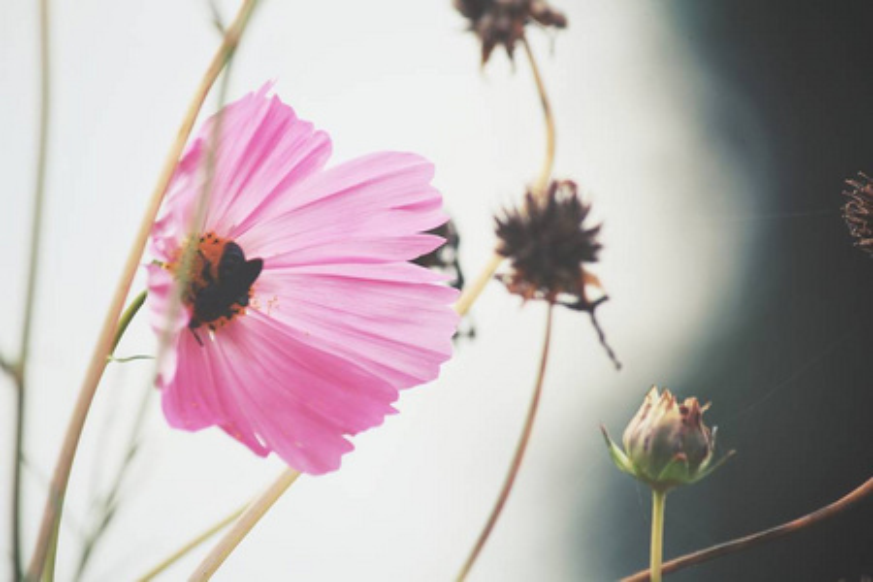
Which is closer: the pink cosmos flower, the spot at pixel (617, 32)?
the pink cosmos flower
Is the ruffled petal at (276, 392) in excess of 15 cm from the lens? Yes or no?
yes
What's the camera depth reading for the spot at pixel (350, 22)?
36.1 cm
How far from the camera would you say the spot at pixel (357, 70) is?
36.4 cm
What's the distance to the spot at pixel (330, 493) from the camera position?
36.7 cm
